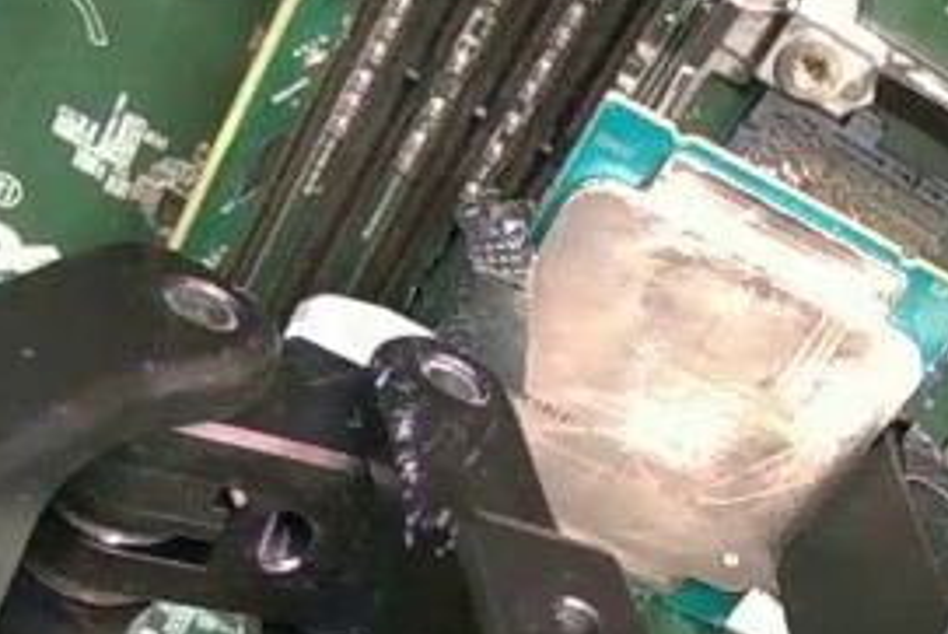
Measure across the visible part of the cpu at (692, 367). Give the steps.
Actual size ~ 3.9 cm
Endpoints: (529, 274), (848, 457)
Size in the image = sqrt((848 - 529)**2 + (457 - 274)**2) = 368 px
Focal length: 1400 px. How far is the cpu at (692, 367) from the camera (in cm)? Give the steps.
Distance = focal length * actual size / size in the image = 1400 * 3.9 / 368 = 14.8 cm
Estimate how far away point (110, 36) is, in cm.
18.7
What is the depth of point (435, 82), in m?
0.187
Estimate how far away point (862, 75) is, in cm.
18.5
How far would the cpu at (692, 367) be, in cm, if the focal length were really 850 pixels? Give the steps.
Distance = focal length * actual size / size in the image = 850 * 3.9 / 368 = 9.0 cm
